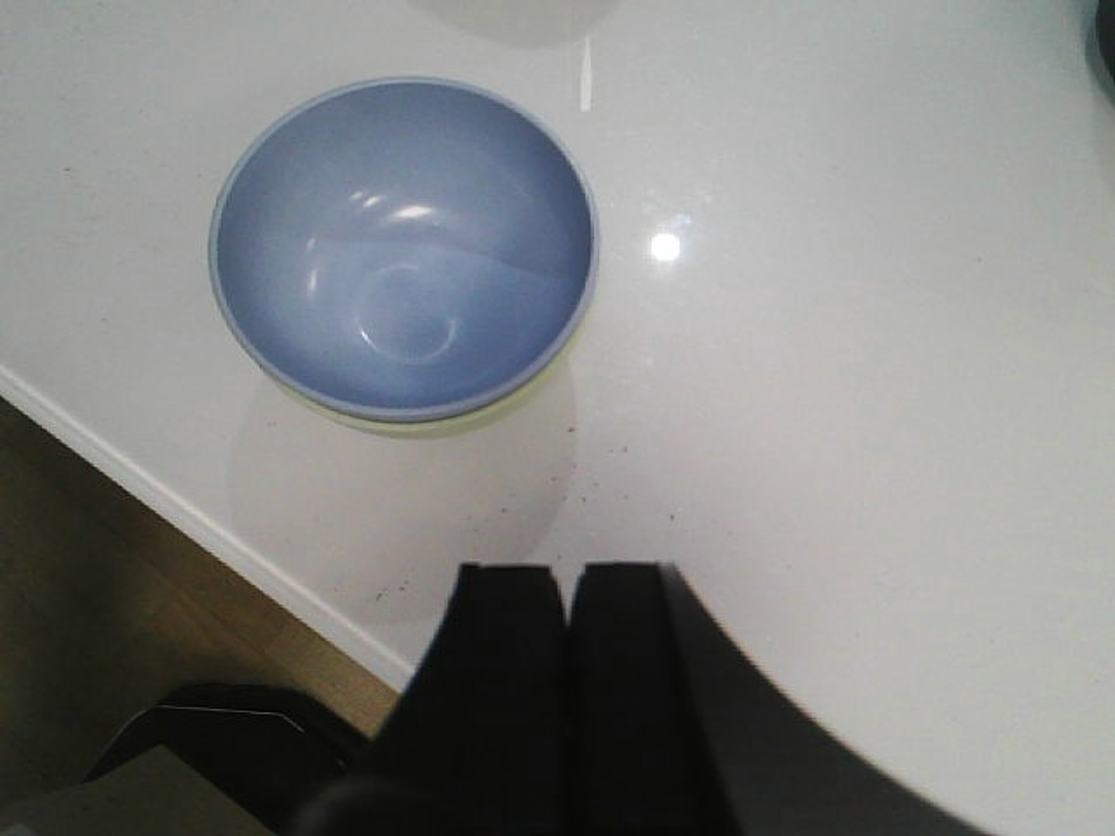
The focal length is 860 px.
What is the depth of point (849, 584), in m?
0.33
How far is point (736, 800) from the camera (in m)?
0.07
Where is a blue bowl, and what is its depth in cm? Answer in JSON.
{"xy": [405, 234], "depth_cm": 36.0}
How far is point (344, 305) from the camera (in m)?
0.35
